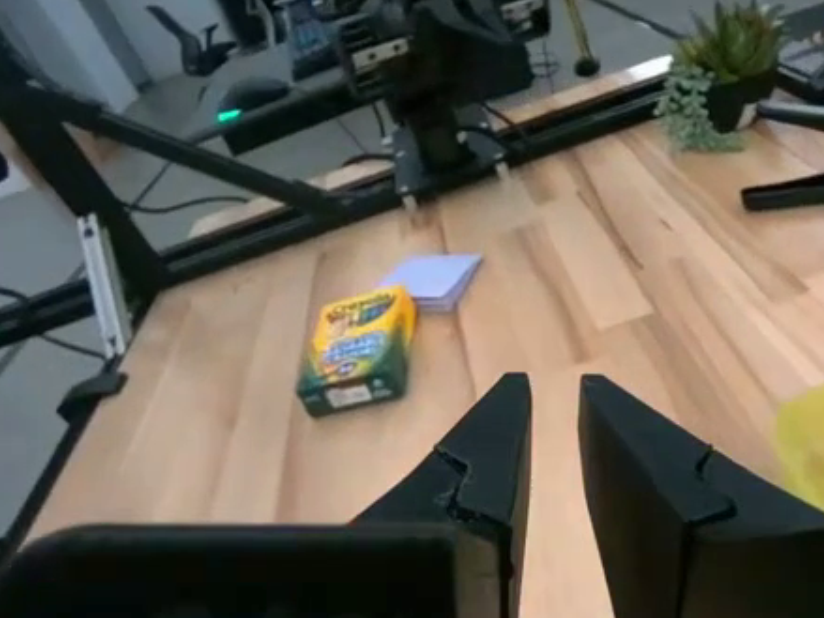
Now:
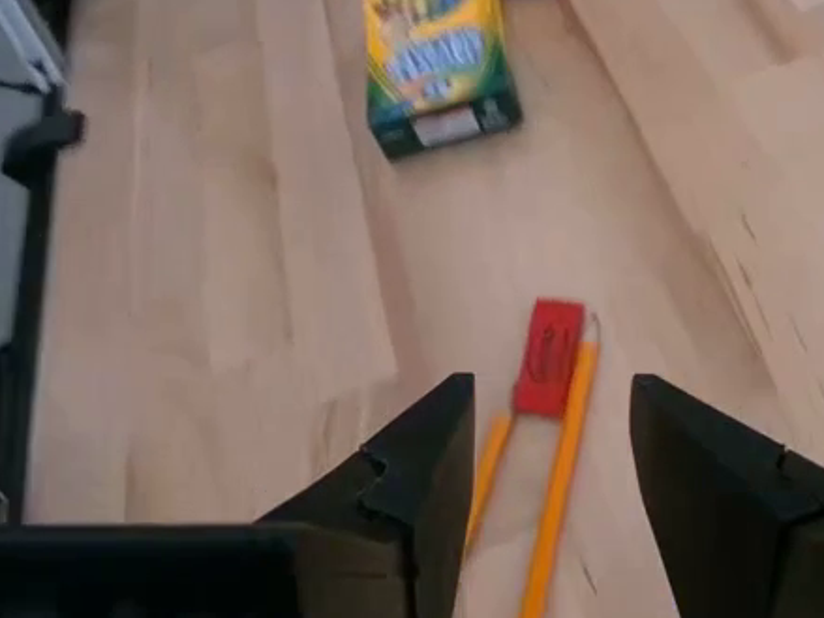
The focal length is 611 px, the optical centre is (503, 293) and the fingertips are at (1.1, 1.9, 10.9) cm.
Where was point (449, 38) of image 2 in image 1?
[366, 337]
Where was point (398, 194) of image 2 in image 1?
[310, 441]
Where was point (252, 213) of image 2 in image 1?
[210, 449]
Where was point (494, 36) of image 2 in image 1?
[395, 338]
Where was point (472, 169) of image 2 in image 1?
[361, 426]
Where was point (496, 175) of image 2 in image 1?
[378, 430]
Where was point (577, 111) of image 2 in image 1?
[441, 389]
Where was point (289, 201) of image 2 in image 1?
[236, 444]
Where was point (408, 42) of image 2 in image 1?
[340, 338]
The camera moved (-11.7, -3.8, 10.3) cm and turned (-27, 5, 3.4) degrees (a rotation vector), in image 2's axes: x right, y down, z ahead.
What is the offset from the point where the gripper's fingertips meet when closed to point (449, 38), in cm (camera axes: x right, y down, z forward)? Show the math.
Match in image 1: (366, 337)
Lens distortion: small
Without the rotation = (366, 337) rotated by (27, -5, -3.4) degrees = (288, 44)
Disparity in x = 288 - 449 = -161 px
Pixels from centre = 288 - 503 = -215 px
Depth = (focal length × move right - pixels from centre × move ahead) / disparity = (611 × (-11.7) - (-215) × 10.3) / (-161) = (-7148.7 - (-2214.5)) / (-161) = -4934.2 / (-161) = 30.6 cm
Right of the camera = (x - centre x) × depth / focal length = (449 - 503) × 30.6 / 611 = -2.7 cm
Down from the camera = (y - centre y) × depth / focal length = (38 - 293) × 30.6 / 611 = -12.8 cm
Offset = (right, down, depth) - fingertips = (-2.7, -12.8, 30.6) - (1.1, 1.9, 10.9) = (-3.8, -14.7, 19.7) cm
Between the fingers? no
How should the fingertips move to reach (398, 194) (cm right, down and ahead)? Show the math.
Match in image 1: (310, 441)
Lens distortion: small
Without the rotation = (310, 441) rotated by (27, -5, -3.4) degrees = (251, 161)
Disparity in x = 251 - 398 = -147 px
Pixels from centre = 251 - 503 = -252 px
Depth = (focal length × move right - pixels from centre × move ahead) / disparity = (611 × (-11.7) - (-252) × 10.3) / (-147) = (-7148.7 - (-2595.6)) / (-147) = -4553.1 / (-147) = 31.0 cm
Right of the camera = (x - centre x) × depth / focal length = (398 - 503) × 31.0 / 611 = -5.3 cm
Down from the camera = (y - centre y) × depth / focal length = (194 - 293) × 31.0 / 611 = -5.0 cm
Offset = (right, down, depth) - fingertips = (-5.3, -5.0, 31.0) - (1.1, 1.9, 10.9) = (-6.4, -6.9, 20.1) cm
Between the fingers? no
